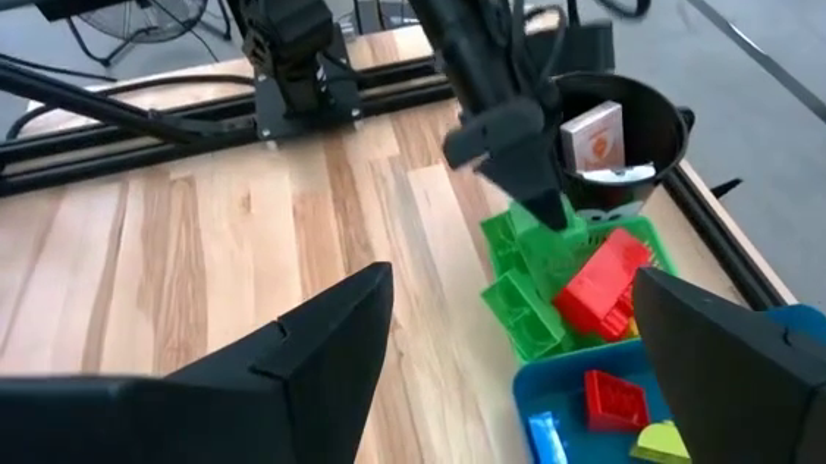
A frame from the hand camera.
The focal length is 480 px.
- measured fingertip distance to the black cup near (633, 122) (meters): 0.42
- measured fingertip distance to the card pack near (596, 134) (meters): 0.40
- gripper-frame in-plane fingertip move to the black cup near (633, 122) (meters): 0.16 right, 0.04 down
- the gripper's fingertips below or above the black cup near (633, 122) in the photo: below
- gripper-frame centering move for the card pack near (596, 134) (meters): 0.12 right, 0.05 down
